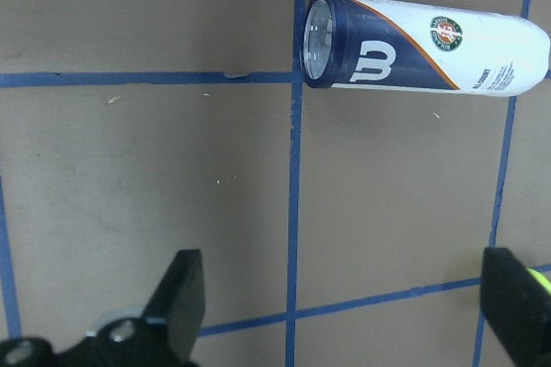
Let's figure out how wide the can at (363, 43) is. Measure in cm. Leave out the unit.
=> 6.8
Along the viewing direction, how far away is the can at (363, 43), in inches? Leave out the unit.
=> 13.4
